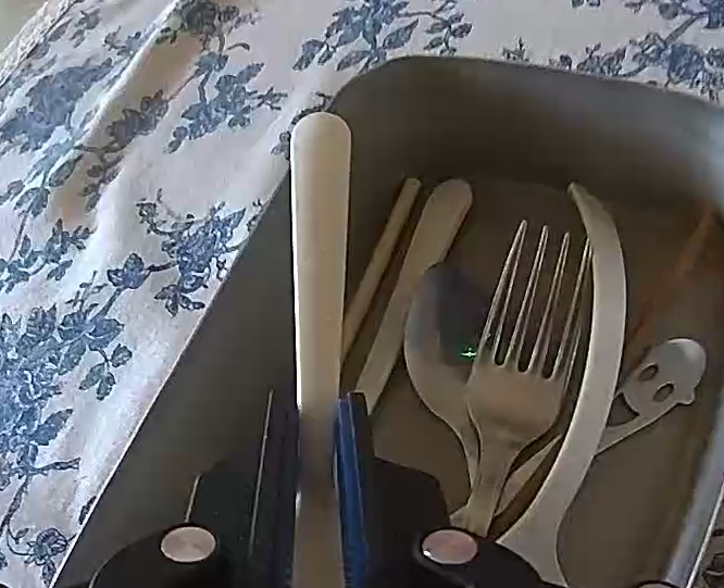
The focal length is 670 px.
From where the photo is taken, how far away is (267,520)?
0.088 metres

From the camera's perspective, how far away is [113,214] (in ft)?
0.868

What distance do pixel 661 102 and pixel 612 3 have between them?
118mm

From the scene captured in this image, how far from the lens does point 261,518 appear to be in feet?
0.289

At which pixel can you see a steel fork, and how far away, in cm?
(526, 345), 18.3 cm

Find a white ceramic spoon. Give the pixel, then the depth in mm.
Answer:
(320, 258), 143 mm

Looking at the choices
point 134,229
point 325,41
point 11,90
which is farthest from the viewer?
point 11,90

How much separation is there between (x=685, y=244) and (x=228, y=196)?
0.165m

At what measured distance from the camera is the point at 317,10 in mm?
297

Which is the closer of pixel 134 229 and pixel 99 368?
pixel 99 368

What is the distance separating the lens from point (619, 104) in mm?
165

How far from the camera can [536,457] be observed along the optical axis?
17.0 centimetres

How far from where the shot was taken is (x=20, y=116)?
0.330m

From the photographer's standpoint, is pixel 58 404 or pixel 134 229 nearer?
pixel 58 404

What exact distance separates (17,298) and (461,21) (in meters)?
0.222

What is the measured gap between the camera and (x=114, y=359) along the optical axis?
0.229 metres

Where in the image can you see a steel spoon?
(434,355)

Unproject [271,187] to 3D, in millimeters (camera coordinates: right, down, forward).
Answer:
(-34, -40, 246)

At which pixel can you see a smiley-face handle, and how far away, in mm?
(662, 377), 171 mm

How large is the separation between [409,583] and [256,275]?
0.105 m

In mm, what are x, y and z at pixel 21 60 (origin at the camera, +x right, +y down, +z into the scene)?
(-214, -146, 366)
